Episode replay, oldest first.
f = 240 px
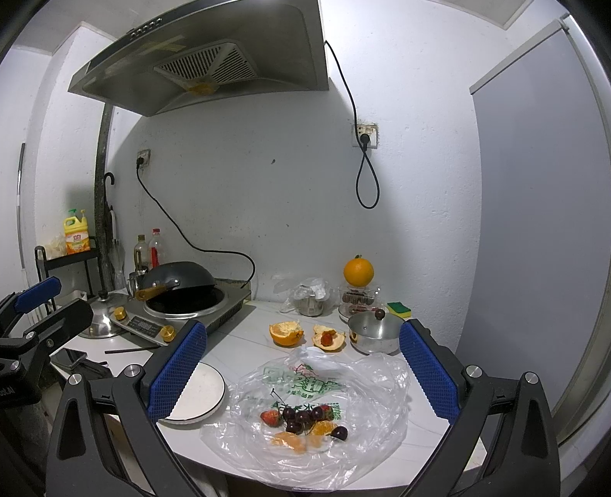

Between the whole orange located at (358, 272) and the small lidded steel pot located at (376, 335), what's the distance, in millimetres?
207
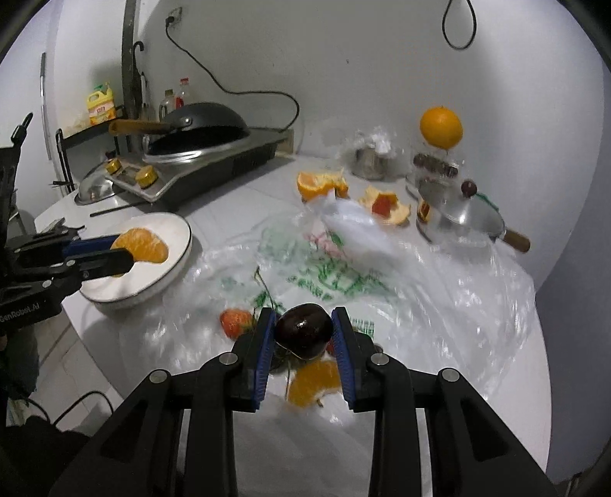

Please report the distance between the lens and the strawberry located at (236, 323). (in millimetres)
195
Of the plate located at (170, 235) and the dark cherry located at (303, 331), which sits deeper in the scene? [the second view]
plate
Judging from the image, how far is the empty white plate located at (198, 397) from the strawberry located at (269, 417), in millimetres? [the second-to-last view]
158
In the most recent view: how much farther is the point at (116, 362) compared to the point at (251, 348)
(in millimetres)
76
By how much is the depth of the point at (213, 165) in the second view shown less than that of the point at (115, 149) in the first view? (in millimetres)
519
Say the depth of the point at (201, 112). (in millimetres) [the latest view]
490
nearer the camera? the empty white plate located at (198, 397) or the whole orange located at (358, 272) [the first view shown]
empty white plate
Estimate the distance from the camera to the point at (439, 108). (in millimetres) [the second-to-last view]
712
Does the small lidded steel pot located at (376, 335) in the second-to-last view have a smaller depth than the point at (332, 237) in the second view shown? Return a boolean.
false
